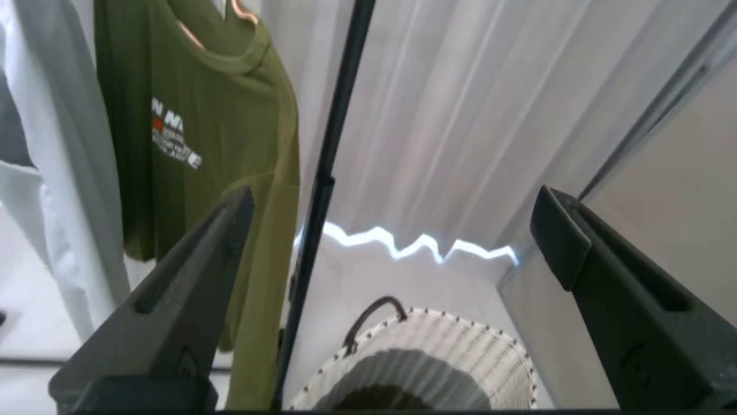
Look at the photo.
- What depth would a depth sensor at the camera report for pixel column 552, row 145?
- That's 136 centimetres.
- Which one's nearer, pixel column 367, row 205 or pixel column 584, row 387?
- Pixel column 584, row 387 sits closer.
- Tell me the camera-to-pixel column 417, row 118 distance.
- Its depth is about 122 centimetres.
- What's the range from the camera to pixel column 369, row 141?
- I'd estimate 125 centimetres.
